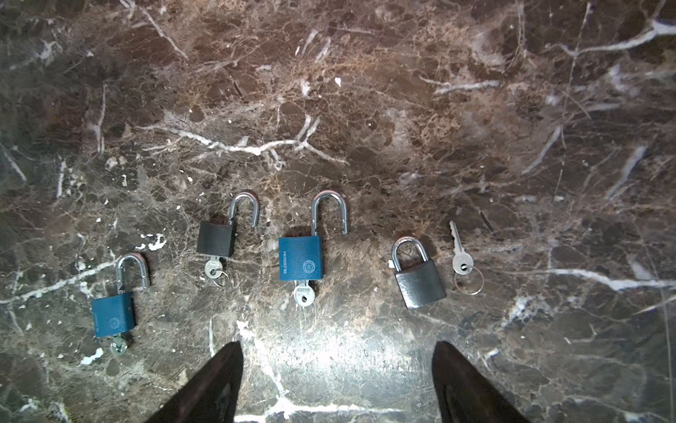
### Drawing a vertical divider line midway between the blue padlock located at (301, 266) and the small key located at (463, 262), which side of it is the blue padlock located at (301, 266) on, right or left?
Left.

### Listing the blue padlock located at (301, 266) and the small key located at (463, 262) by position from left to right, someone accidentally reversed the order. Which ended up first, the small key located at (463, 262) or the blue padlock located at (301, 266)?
The small key.

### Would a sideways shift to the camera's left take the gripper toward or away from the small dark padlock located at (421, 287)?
Away from.

